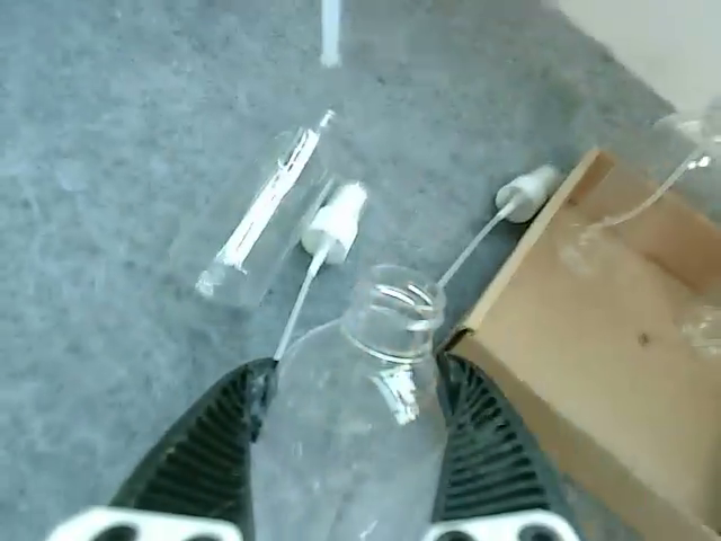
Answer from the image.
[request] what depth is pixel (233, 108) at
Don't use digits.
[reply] Two hundred eighty-five millimetres
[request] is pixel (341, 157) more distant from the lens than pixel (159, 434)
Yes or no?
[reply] Yes
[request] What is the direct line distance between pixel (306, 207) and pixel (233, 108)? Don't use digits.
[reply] Seventy-six millimetres
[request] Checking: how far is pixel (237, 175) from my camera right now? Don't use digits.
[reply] Two hundred sixty-two millimetres
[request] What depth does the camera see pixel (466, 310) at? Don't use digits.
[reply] Two hundred fifty-three millimetres
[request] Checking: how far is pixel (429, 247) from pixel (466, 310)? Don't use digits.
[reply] Thirty-nine millimetres
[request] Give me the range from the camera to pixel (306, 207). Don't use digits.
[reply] Two hundred sixty-one millimetres
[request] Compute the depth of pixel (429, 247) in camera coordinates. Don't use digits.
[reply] Two hundred sixty-seven millimetres
